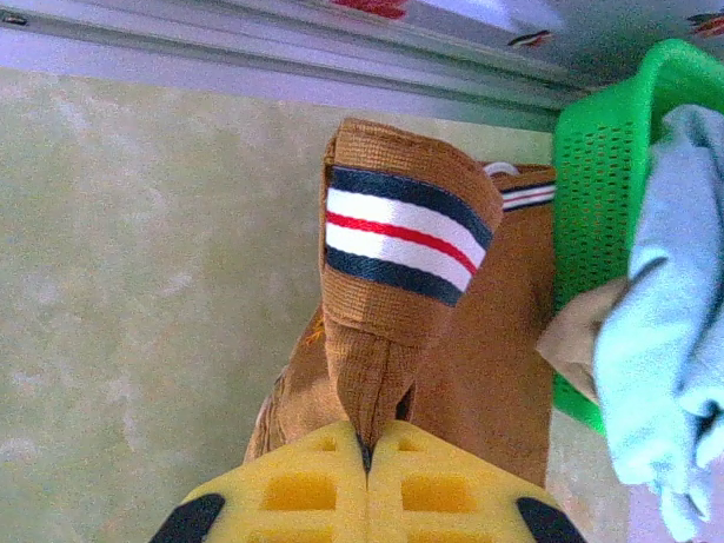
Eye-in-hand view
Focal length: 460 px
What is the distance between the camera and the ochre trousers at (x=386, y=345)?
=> Approximately 9.4 centimeters.
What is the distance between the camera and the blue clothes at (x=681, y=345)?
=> Approximately 30.5 centimeters.
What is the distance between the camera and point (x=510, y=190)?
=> Approximately 38.2 centimeters.
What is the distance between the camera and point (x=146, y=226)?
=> Approximately 23.2 centimeters.
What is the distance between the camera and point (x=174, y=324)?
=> Approximately 24.5 centimeters.
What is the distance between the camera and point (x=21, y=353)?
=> Approximately 20.5 centimeters.
